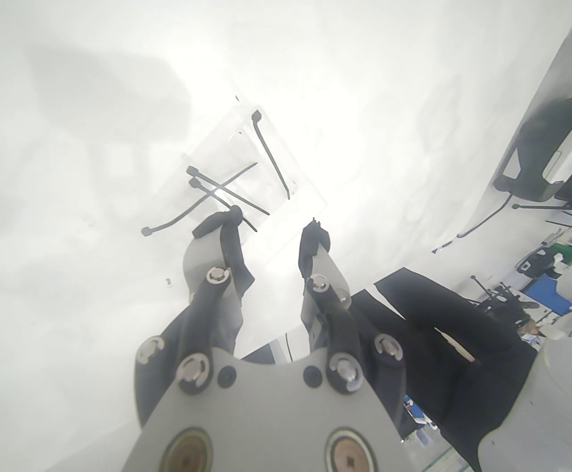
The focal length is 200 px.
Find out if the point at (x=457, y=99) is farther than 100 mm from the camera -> yes
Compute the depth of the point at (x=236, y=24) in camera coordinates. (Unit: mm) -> about 118 mm
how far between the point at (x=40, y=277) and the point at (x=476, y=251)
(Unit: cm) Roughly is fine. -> about 367 cm
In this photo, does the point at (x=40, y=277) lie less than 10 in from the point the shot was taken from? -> yes
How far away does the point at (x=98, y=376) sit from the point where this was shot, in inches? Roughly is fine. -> about 9 in
